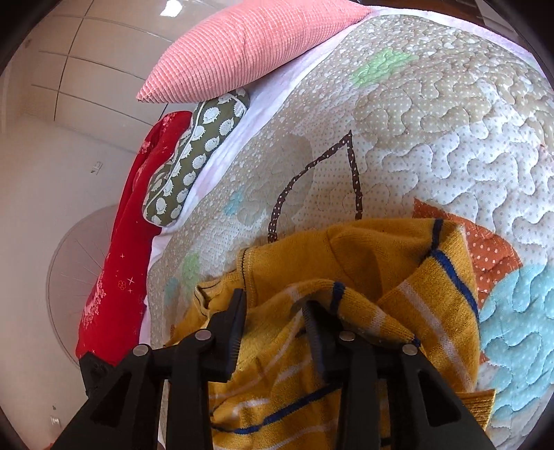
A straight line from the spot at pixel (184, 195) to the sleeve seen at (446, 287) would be 536mm long.
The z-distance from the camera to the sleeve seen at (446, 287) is 66mm.
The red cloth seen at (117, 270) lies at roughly 580mm from the camera.
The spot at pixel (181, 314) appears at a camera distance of 358mm.
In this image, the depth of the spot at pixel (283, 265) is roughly 161mm.
